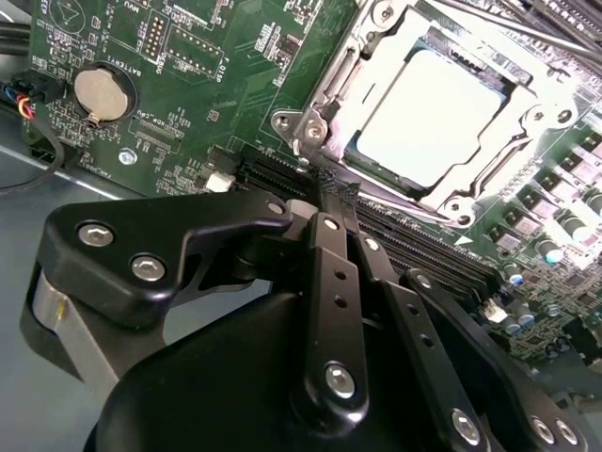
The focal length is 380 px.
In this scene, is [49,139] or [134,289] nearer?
[134,289]

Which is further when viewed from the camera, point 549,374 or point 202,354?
point 549,374

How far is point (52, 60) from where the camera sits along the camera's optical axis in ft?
0.461

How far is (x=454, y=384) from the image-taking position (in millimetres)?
74

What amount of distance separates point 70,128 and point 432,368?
0.163 metres

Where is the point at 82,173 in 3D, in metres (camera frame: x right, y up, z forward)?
(-0.096, 0.022, 0.164)

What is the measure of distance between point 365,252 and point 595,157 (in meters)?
0.107

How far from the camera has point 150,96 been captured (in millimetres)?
146

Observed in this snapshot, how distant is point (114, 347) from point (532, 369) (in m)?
0.250

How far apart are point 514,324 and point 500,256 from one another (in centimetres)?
4.4

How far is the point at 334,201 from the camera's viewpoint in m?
0.144

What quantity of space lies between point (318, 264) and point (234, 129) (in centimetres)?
8.3

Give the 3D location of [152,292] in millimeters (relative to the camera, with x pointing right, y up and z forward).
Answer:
(-27, -12, 68)

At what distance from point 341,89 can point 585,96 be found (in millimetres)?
91

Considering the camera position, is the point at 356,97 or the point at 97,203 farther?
the point at 356,97

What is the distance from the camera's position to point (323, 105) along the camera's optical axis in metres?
0.140

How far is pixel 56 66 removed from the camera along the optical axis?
0.142m

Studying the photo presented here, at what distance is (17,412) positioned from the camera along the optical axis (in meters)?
0.190

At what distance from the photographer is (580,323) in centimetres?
20.1

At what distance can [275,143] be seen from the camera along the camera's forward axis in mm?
155

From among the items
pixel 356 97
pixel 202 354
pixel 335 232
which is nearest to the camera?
pixel 202 354

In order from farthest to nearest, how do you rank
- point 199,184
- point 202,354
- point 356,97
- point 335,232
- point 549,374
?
point 549,374 → point 199,184 → point 356,97 → point 335,232 → point 202,354

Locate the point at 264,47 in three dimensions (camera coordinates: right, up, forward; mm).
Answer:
(-12, 64, 134)
